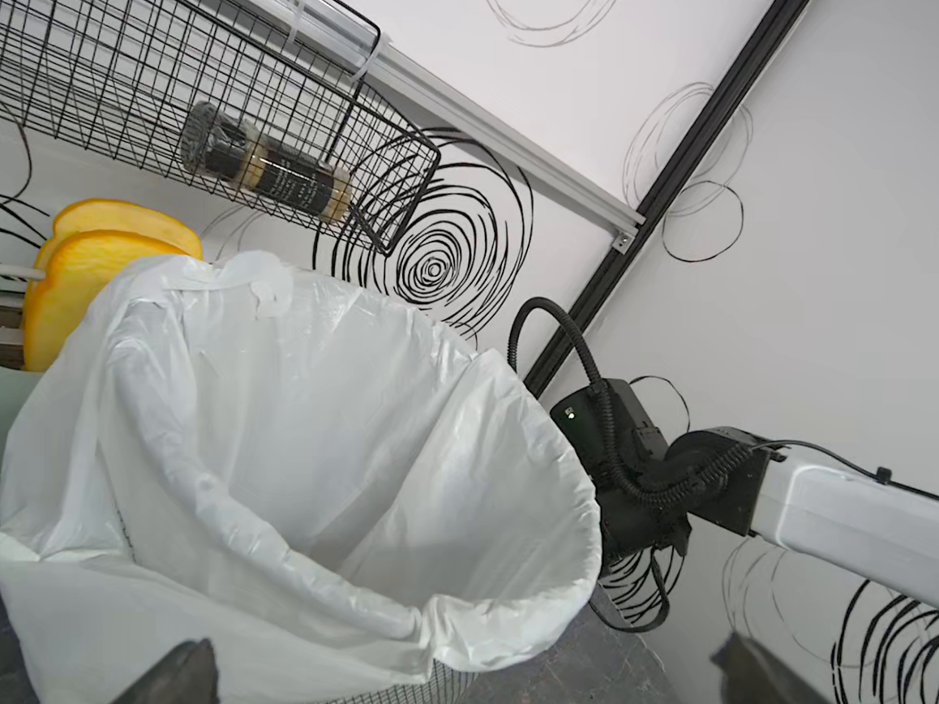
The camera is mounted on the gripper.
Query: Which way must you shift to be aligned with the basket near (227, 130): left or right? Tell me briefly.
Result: To center on the basket near (227, 130), the arm must translate left.
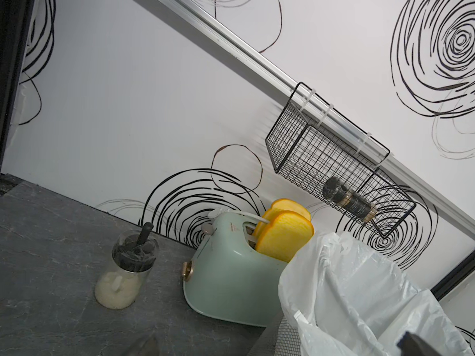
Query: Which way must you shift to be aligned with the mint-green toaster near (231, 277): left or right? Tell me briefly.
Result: To center on the mint-green toaster near (231, 277), the arm must translate left.
